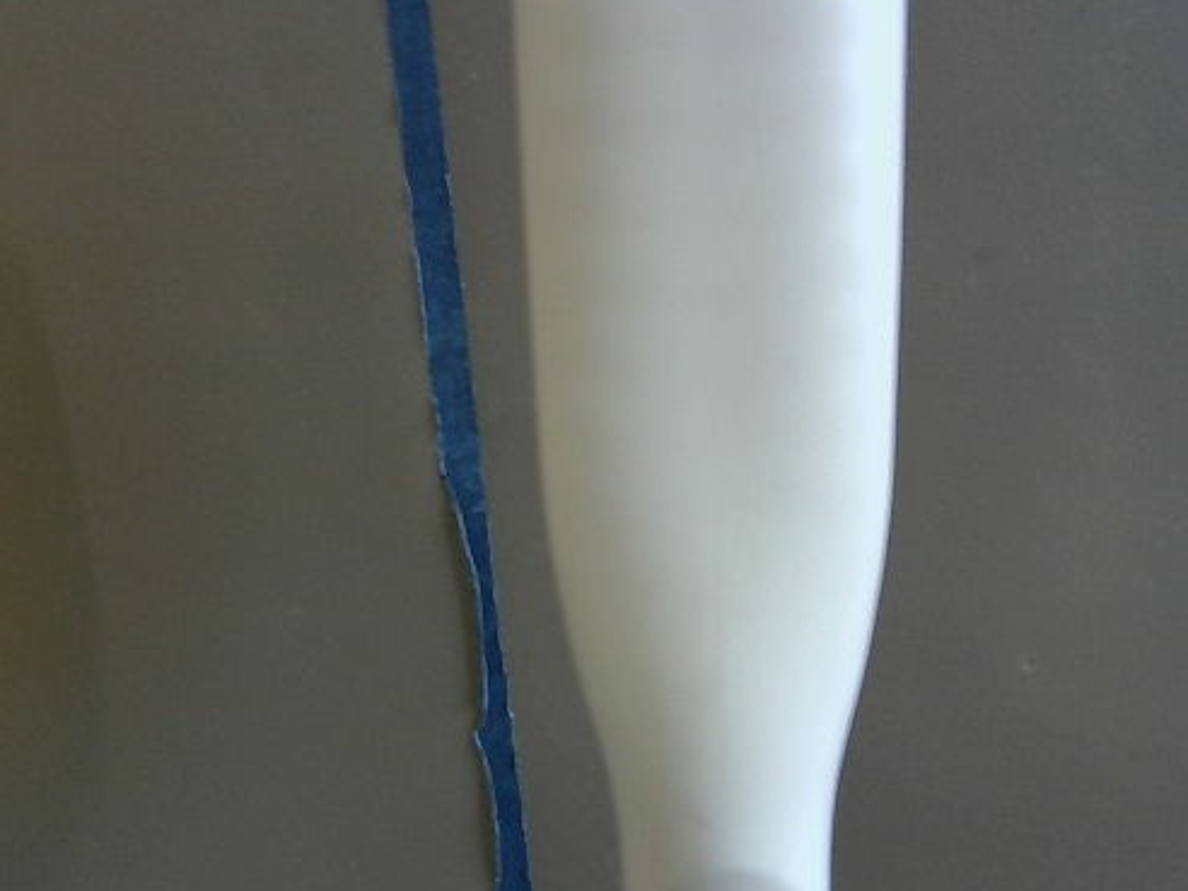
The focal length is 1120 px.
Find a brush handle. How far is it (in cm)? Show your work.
Location: (711, 3)
Edge pixels: (542, 437), (892, 437)
Span in pixels = 892 − 542 = 350 px
Physical span ≈ 4.0 cm
Distance = focal length × physical span ÷ span in pixels = 1120 × 4.0 ÷ 350 = 12.8 cm
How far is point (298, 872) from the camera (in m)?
0.288
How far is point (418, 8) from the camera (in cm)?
23.8
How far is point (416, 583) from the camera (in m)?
0.267
